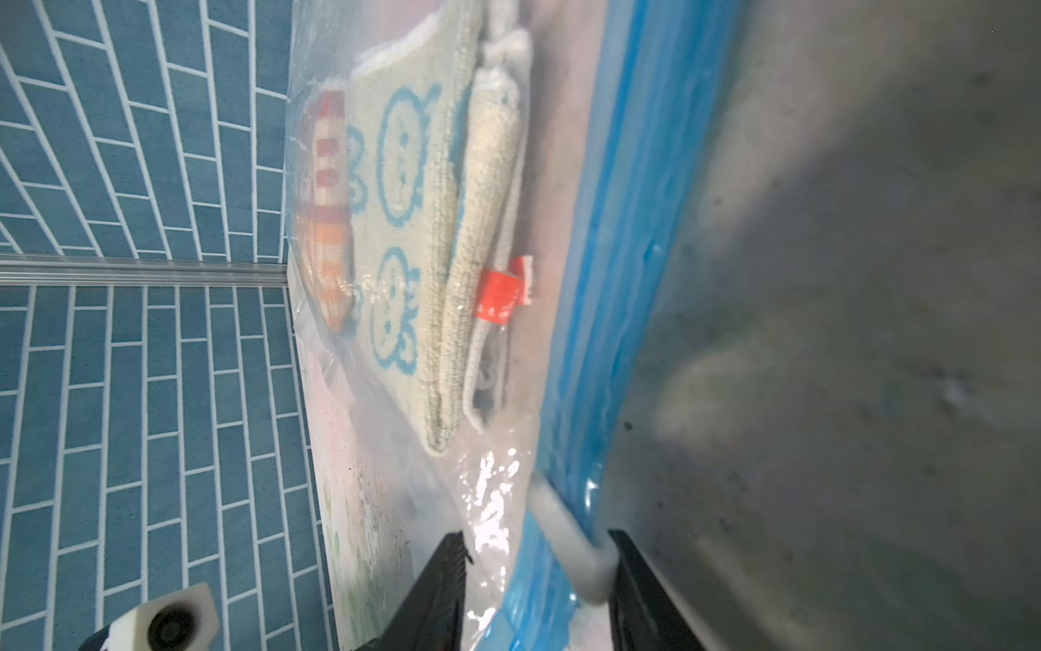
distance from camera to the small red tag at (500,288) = 12.0 centimetres
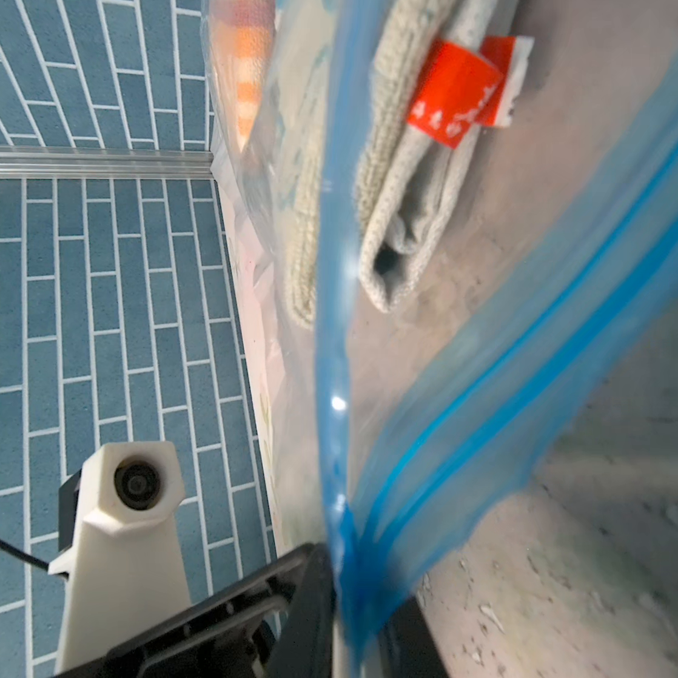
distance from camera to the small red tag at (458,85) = 8.1 centimetres
